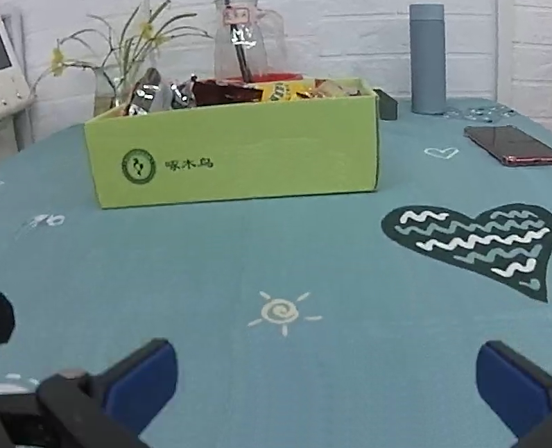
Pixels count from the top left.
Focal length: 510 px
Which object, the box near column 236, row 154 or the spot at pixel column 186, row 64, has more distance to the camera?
spot at pixel column 186, row 64
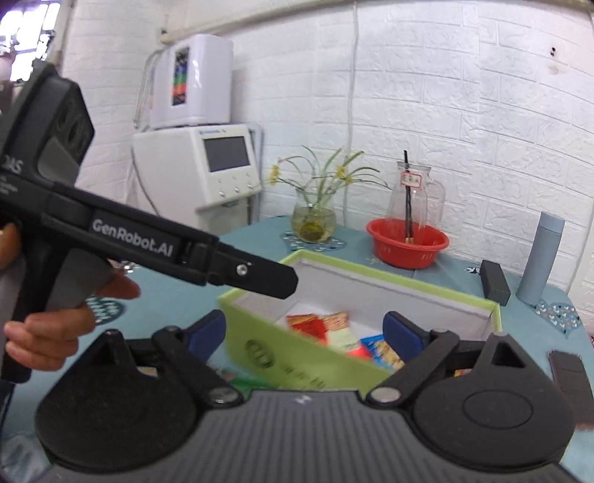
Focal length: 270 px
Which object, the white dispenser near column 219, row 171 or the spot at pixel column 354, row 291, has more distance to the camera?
white dispenser near column 219, row 171
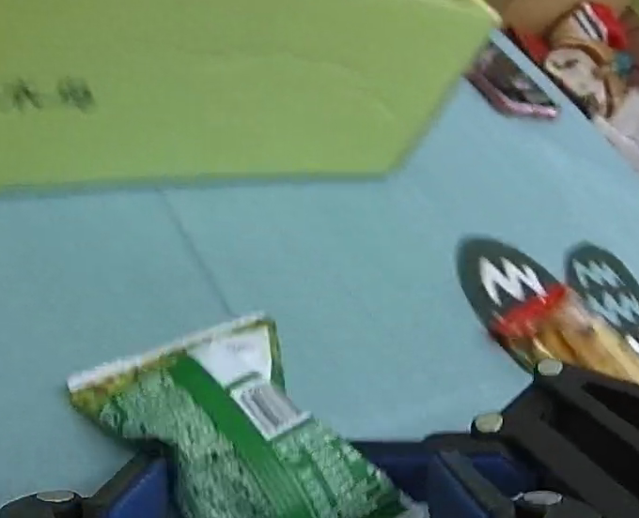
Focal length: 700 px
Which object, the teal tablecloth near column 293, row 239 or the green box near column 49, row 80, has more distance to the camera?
teal tablecloth
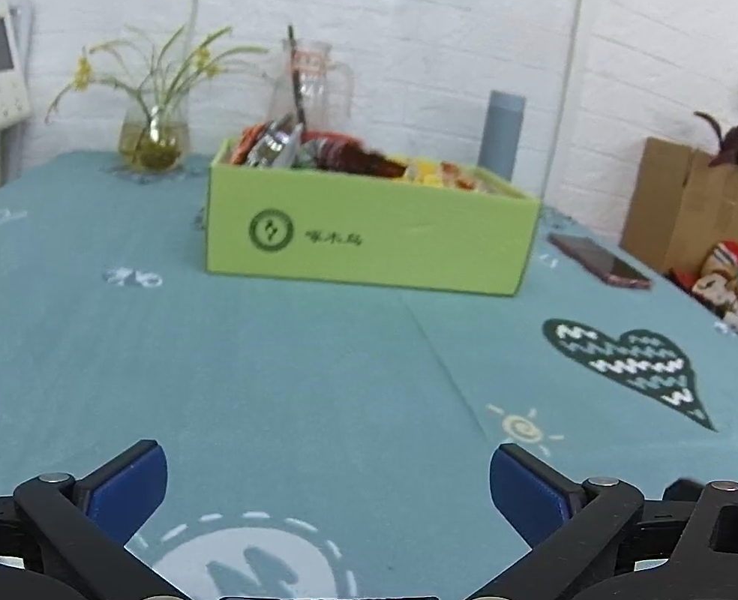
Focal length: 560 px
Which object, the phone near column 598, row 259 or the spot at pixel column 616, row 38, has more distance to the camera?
spot at pixel column 616, row 38
